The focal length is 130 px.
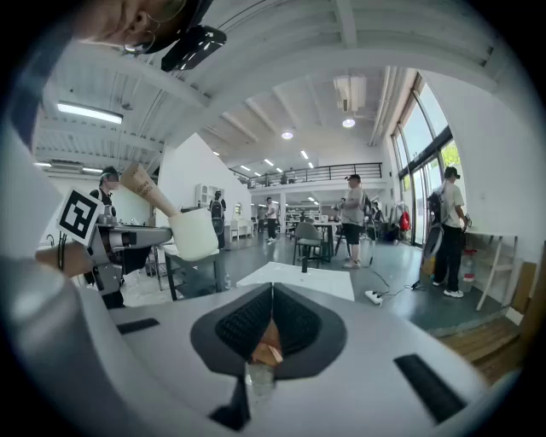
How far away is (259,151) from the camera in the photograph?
812.3 centimetres

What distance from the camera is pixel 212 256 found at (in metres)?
1.306

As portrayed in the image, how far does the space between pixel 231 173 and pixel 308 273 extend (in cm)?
504.1

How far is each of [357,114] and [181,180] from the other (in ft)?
23.395

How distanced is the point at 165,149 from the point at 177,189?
1134 mm

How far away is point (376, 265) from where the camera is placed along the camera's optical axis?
2071 mm

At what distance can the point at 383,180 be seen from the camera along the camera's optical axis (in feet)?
16.357

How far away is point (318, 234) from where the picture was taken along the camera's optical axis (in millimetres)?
1979

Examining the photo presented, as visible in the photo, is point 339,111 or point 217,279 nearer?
point 217,279

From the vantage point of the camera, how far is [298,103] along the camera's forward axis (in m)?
4.861

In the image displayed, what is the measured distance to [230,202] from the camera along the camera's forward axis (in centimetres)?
486.7

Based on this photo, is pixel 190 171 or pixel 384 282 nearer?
pixel 384 282

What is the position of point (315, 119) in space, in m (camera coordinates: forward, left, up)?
(5.789, -2.197, 5.436)

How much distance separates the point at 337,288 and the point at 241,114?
814.2 cm

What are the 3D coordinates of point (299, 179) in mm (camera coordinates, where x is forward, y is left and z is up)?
(7461, -1462, 2435)

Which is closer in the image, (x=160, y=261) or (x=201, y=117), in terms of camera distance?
(x=201, y=117)

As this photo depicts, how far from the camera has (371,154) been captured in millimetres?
5417

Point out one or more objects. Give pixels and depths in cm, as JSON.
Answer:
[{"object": "white tabletop", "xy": [299, 277], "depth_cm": 78.8}]
